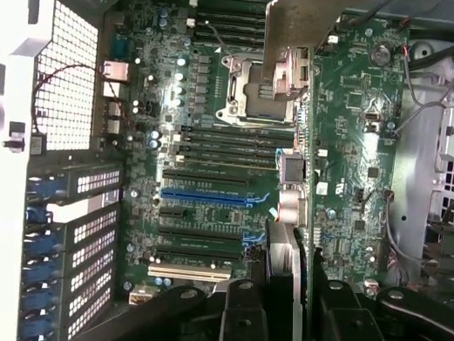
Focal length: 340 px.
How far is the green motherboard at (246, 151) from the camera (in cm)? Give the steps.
True size ≈ 29.0 cm
Endpoints: (120, 140), (392, 165)
Size in the image = √((392 − 120)² + (165 − 140)²) = 273 px
Distance from the camera = focal length × true size / size in the image = 340 × 29.0 / 273 = 36.1 cm
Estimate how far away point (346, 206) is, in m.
0.37
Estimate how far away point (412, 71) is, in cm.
37.7
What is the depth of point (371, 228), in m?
0.37
